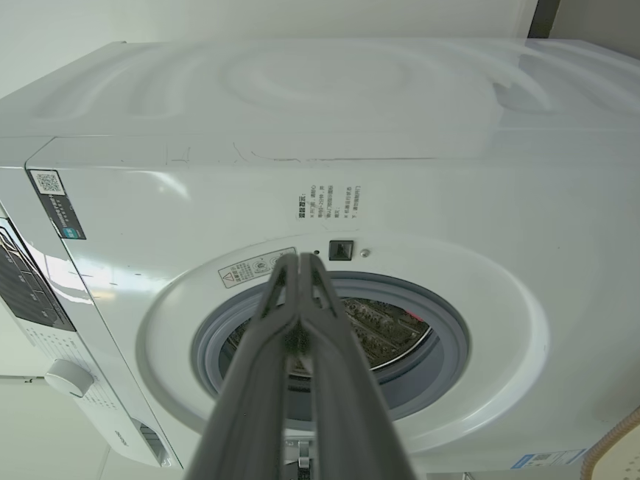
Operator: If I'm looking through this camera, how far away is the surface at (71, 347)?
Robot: The surface at (71, 347) is at a depth of 40 cm.
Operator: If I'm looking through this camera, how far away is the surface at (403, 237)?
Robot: The surface at (403, 237) is at a depth of 33 cm.
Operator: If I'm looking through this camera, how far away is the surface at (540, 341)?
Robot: The surface at (540, 341) is at a depth of 42 cm.
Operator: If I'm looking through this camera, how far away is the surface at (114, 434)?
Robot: The surface at (114, 434) is at a depth of 55 cm.
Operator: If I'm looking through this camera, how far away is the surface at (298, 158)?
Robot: The surface at (298, 158) is at a depth of 26 cm.
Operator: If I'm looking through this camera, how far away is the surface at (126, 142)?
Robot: The surface at (126, 142) is at a depth of 28 cm.
